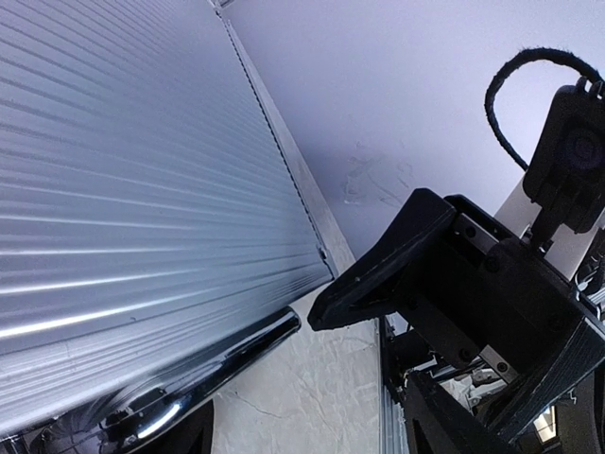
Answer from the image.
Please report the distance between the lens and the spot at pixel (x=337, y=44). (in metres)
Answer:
0.60
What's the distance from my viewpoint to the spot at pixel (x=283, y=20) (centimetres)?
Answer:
61
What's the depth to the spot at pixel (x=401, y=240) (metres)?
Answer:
0.12
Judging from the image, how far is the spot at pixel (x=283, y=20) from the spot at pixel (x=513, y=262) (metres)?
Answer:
0.68
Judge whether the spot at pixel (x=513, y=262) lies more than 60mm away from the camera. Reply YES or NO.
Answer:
YES.
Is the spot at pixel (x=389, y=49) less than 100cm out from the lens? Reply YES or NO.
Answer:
YES.
